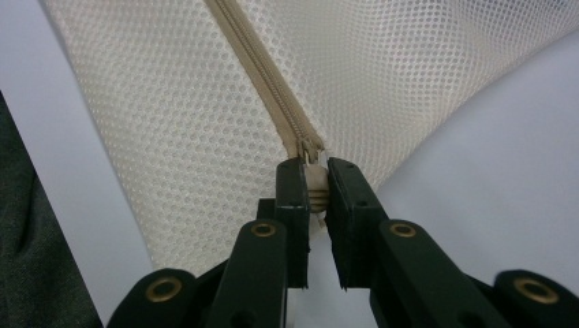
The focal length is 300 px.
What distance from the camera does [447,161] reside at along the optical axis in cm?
17.0

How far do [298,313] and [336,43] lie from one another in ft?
0.474

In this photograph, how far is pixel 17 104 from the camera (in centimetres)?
15.9

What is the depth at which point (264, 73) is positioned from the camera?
10.9 centimetres

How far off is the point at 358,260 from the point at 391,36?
153 mm

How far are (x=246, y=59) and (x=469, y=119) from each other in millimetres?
148

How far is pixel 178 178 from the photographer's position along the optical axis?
0.115 m

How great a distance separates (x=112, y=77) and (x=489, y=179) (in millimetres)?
202

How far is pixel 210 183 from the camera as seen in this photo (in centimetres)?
11.1

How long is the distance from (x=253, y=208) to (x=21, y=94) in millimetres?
152

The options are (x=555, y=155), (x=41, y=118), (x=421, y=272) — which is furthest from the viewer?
(x=555, y=155)

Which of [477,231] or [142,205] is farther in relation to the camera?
[477,231]

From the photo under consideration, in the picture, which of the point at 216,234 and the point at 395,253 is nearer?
the point at 395,253

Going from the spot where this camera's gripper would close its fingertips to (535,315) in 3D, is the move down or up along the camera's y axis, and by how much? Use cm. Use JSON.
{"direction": "down", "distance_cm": 1.9}

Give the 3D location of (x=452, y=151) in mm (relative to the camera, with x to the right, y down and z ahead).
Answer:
(96, -7, 173)

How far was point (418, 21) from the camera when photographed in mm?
180

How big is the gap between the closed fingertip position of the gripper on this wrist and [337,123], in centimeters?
3.2

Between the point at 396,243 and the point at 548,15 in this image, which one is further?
the point at 548,15

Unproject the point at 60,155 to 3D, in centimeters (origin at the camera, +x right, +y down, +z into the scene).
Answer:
(-11.9, -0.4, 15.4)

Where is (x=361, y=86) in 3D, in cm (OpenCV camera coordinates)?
(4.0, -4.3, 16.5)

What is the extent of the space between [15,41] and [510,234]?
0.295 meters

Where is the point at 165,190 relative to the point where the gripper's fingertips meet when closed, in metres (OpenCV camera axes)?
(-0.057, 0.004, 0.004)

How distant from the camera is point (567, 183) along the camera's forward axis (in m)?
0.178

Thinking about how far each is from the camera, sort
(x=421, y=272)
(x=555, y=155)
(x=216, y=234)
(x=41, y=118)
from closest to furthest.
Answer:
(x=421, y=272) < (x=216, y=234) < (x=41, y=118) < (x=555, y=155)

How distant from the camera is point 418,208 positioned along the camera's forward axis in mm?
157

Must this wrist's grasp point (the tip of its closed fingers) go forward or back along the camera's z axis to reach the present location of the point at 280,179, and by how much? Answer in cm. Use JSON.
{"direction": "back", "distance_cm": 2.7}

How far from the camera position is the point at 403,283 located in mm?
56
